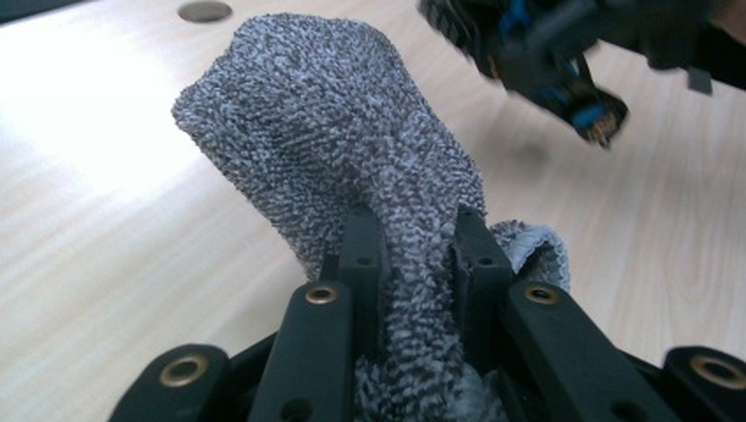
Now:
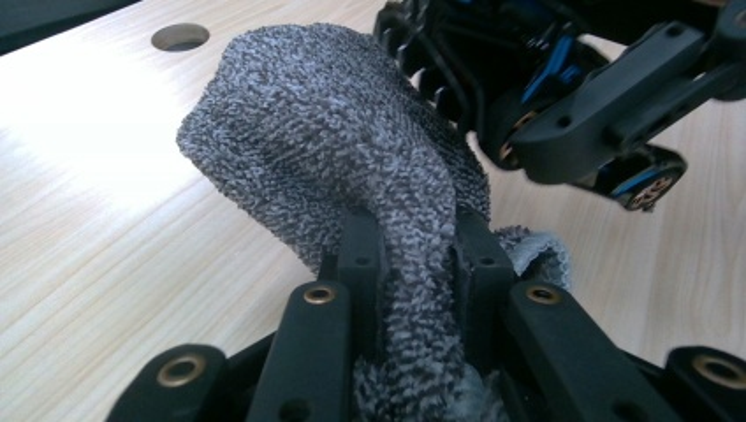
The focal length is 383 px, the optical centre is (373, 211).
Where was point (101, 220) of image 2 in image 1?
[125, 160]
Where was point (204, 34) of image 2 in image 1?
[227, 11]
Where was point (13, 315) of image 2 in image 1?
[44, 232]
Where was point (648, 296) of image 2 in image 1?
[622, 258]
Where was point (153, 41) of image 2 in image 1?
[179, 12]
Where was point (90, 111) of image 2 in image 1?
[117, 68]
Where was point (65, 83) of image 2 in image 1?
[94, 42]
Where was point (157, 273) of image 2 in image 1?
[177, 207]
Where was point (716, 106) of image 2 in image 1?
[692, 110]
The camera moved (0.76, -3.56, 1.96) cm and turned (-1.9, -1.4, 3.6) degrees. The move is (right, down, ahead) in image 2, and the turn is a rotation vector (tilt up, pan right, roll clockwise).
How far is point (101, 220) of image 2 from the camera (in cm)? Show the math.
In image 1: (125, 160)
Lens distortion: small
Without the rotation = (125, 160) rotated by (1.9, 1.4, -3.6) degrees = (134, 163)
Parallax in y = 163 - 220 = -57 px
Pixels from centre = 163 - 211 = -48 px
Depth = (focal length × move down - pixels from centre × move ahead) / parallax = (383 × (-3.56) - (-48) × 1.96) / (-57) = (-1363.48 - (-94.08)) / (-57) = -1269.4 / (-57) = 22.3 cm
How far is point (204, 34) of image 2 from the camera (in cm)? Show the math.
In image 1: (227, 11)
Lens distortion: small
Without the rotation = (227, 11) rotated by (1.9, 1.4, -3.6) degrees = (222, 6)
Parallax in y = 6 - 34 = -28 px
Pixels from centre = 6 - 211 = -205 px
Depth = (focal length × move down - pixels from centre × move ahead) / parallax = (383 × (-3.56) - (-205) × 1.96) / (-28) = (-1363.48 - (-401.8)) / (-28) = -961.68 / (-28) = 34.3 cm
